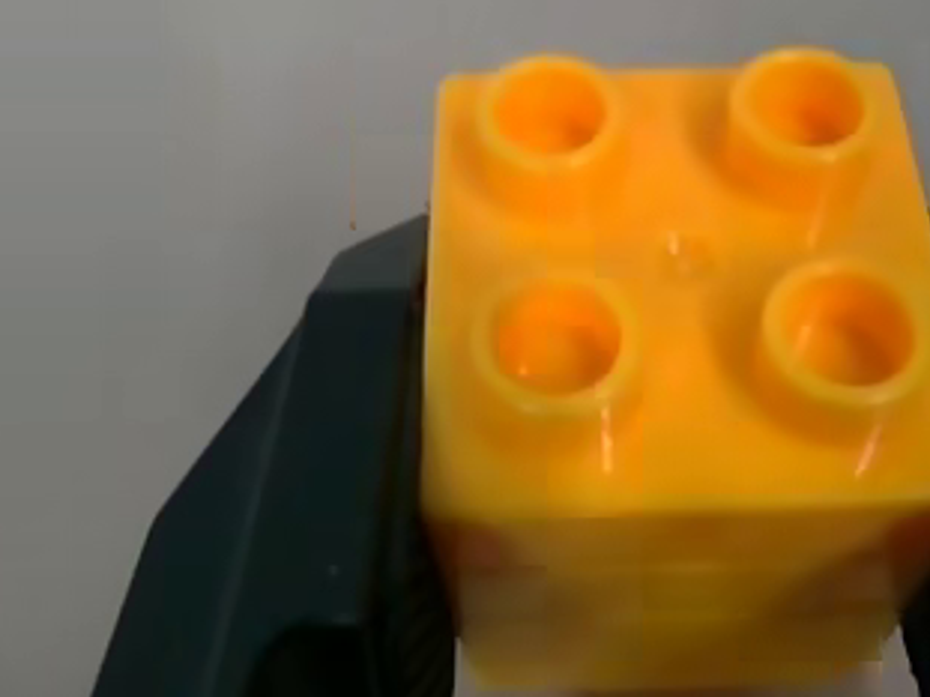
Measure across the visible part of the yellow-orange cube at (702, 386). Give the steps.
True size: about 4.4 cm
Endpoints: (692, 70), (712, 683)
Size in pixels = sqrt((712 - 692)^2 + (683 - 70)^2) = 613 px
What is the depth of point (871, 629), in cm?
7.9
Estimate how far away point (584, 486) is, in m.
0.066
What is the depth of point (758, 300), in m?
0.072
